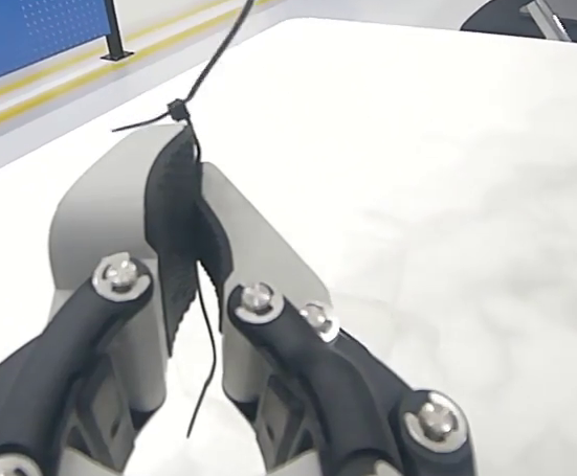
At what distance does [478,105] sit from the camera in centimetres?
48.1

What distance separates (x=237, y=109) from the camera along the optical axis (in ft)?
1.64

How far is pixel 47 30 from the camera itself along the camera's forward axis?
204.0 centimetres

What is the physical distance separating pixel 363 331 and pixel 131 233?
0.21 meters

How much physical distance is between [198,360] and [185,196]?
17.2cm

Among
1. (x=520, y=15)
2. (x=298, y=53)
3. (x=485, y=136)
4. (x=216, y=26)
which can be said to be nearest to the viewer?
(x=485, y=136)

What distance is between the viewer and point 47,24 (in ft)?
6.65

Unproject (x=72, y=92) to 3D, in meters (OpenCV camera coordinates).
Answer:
(-0.991, -0.672, 2.148)

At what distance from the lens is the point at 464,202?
0.37m

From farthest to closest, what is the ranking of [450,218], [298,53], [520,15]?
[520,15] > [298,53] > [450,218]

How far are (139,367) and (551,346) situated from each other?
9.50 inches

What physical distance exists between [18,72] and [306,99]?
218.3cm

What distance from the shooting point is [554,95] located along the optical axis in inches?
19.18

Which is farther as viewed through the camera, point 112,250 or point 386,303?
point 386,303

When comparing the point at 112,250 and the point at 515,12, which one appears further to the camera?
the point at 515,12

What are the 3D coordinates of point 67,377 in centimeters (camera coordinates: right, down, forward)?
(-3.3, 2.2, 7.4)

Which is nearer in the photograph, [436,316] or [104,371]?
[104,371]

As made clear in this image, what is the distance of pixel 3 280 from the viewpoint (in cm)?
31.1

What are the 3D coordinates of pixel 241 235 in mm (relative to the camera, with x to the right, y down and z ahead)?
(-10, 0, 107)

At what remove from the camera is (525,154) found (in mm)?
414

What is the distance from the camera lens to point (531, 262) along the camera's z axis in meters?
0.32

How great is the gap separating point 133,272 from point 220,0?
341.0 cm
